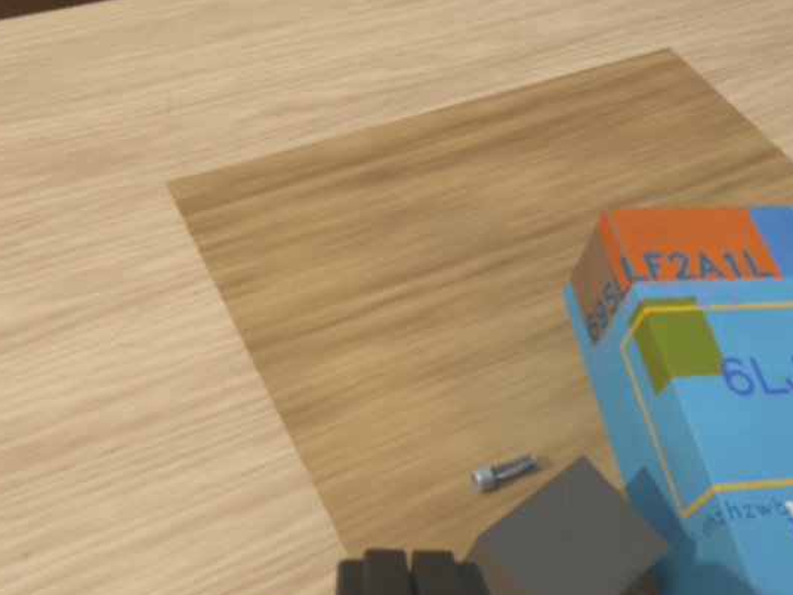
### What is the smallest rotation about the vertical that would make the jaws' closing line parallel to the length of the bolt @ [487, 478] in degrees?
22

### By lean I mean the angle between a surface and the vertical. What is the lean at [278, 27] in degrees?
90

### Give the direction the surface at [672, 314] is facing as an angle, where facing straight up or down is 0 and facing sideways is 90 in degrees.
0

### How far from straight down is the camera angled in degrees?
37

